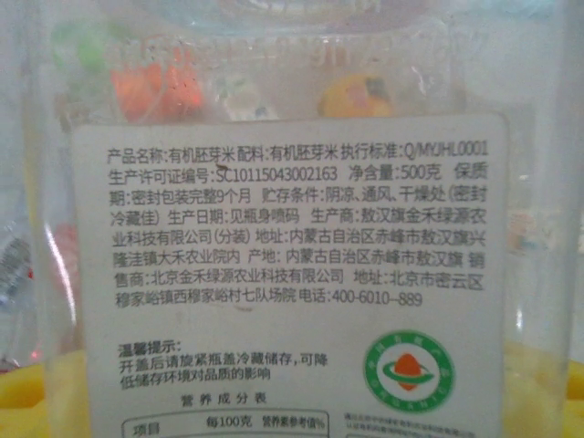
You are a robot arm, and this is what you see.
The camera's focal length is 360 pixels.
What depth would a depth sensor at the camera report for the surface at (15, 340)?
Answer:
12 in
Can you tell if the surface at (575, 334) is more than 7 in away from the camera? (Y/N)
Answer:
Y
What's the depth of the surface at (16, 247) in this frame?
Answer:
13 in
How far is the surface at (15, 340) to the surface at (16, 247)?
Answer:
3 in
